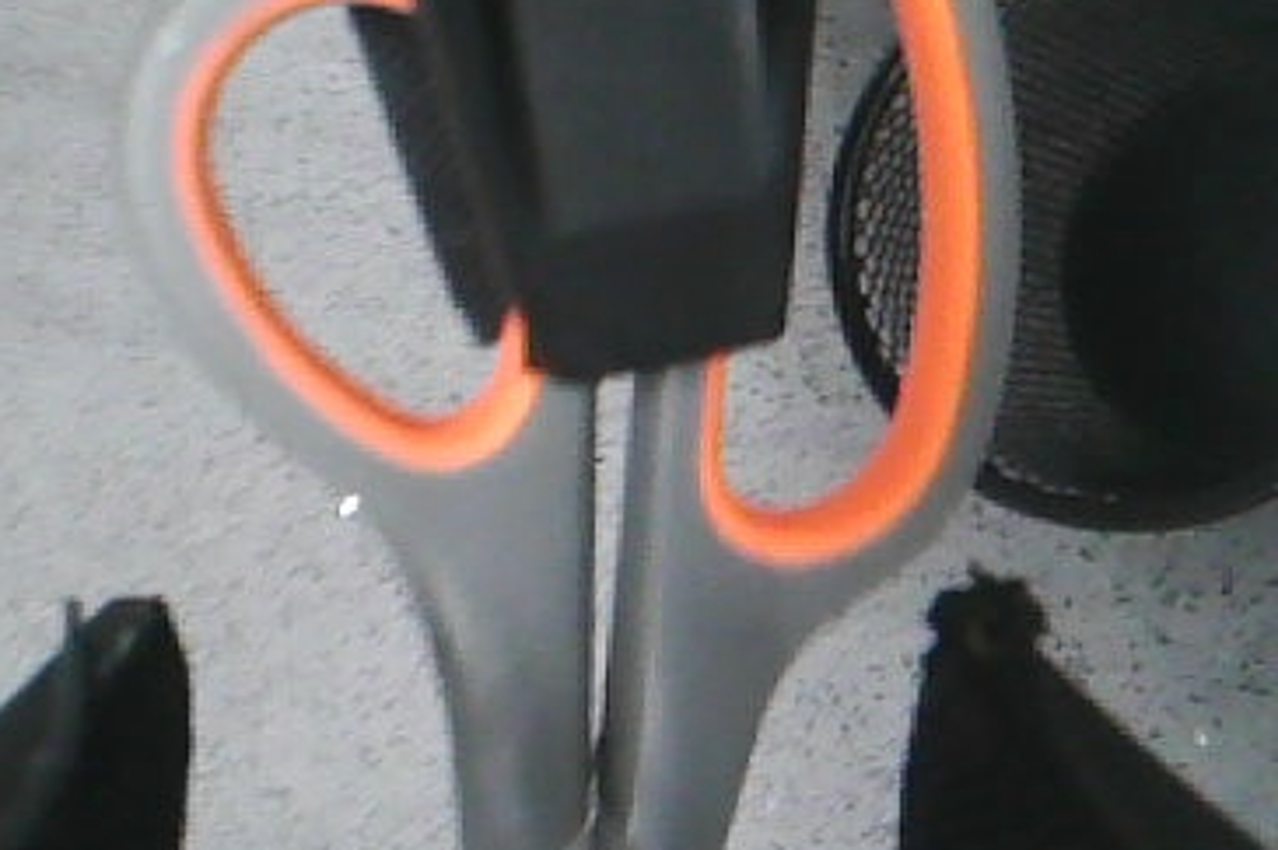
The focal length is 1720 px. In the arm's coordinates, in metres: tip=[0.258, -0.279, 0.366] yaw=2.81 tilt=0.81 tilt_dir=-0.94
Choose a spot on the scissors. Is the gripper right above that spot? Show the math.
Scissors: at (593, 830)
Where the gripper would land: (678, 706)
Gap right in the picture ≈ -0.009 m
Gap up in the picture ≈ -0.011 m
Picture right, in the arm's axes = (cos(yaw), sin(yaw)) = (cos(2.81), sin(2.81)) = (-0.946, 0.326)
Picture up, in the arm's axes = (-sin(yaw), cos(yaw)) = (-0.326, -0.946)
Move = gap right × picture right + gap up × picture up = -0.009 × (-0.946, 0.326) + (-0.011) × (-0.326, -0.946) = (0.012, 0.007) m
New position = tip + move = (0.258, -0.279) + (0.012, 0.007) = (0.270, -0.272) m
Distance to move = √(0.012² + 0.007²) = 0.014 m
Lined up (within 0.02 m)? 0.014 < 0.02, so yes
